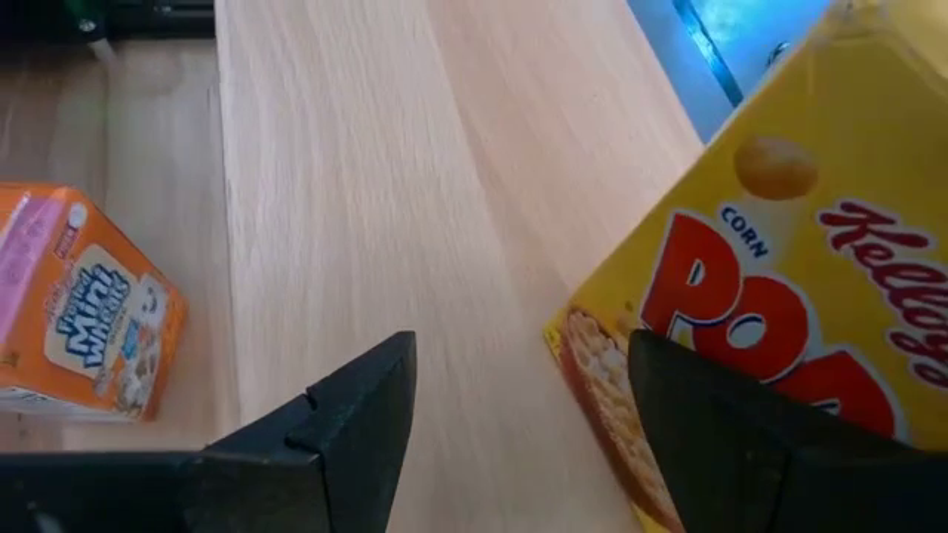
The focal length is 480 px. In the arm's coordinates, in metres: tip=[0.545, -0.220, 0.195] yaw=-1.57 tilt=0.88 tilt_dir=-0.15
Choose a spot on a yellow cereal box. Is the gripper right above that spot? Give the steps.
Yellow cereal box: at (802, 282)
Going straight down, the gripper lands at: (492, 399)
Error right in the image ≈ 0.034 m
Error up in the image ≈ -0.001 m
Image right, in the arm's axes = (cos(yaw), sin(yaw)) = (cos(-1.57), sin(-1.57)) = (0.001, -1.000)
Image up, in the arm's axes = (-sin(yaw), cos(yaw)) = (1.000, 0.001)
Move = error right * image right + error up * image up = 0.034 * (0.001, -1.000) + (-0.001) * (1.000, 0.001) = (-0.001, -0.034) m
Target = tip + move = (0.545, -0.220) + (-0.001, -0.034) = (0.544, -0.254) m
Distance to move = sqrt((-0.001)^2 + (-0.034)^2) = 0.034 m
Lined up (within 0.02 m)? 0.034 >= 0.02, so no
